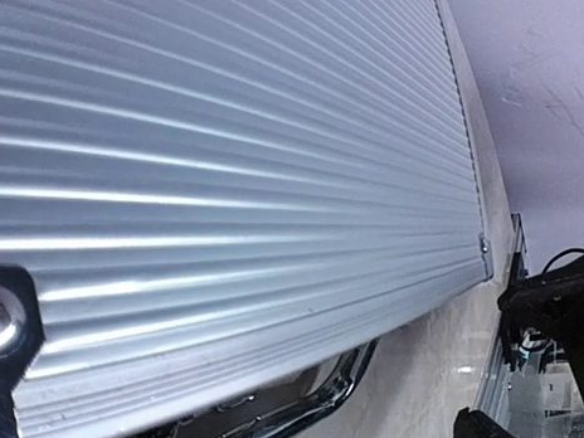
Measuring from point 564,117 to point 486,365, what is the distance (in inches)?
17.21

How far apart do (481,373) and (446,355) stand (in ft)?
0.37

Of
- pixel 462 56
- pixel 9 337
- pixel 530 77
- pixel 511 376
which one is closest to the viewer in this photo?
pixel 9 337

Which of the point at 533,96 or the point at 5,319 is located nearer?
the point at 5,319

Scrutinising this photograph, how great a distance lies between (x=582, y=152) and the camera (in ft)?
1.99

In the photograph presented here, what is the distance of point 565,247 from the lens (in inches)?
26.93

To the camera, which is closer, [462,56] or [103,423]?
[103,423]

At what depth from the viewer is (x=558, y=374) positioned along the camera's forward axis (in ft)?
2.60

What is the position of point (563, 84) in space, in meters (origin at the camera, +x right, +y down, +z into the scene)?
(0.421, -0.208, 0.581)

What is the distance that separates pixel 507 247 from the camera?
1.856ft

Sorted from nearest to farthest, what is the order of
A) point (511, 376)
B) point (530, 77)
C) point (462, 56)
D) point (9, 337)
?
point (9, 337), point (511, 376), point (462, 56), point (530, 77)

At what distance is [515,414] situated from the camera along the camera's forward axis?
0.50m

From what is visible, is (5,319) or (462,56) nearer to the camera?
(5,319)

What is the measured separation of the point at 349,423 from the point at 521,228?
0.65 m

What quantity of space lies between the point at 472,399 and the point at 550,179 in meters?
0.46

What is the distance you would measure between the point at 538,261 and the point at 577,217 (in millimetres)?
111

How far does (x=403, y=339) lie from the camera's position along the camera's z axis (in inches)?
9.57

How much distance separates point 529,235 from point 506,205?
156mm

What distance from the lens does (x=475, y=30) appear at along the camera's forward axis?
0.61 metres

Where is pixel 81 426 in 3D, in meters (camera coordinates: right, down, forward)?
(-0.027, 0.027, 0.049)

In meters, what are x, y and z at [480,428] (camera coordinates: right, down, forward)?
(0.039, 0.043, 0.080)

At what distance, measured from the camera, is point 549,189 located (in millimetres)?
660

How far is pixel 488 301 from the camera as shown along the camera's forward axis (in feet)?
1.41
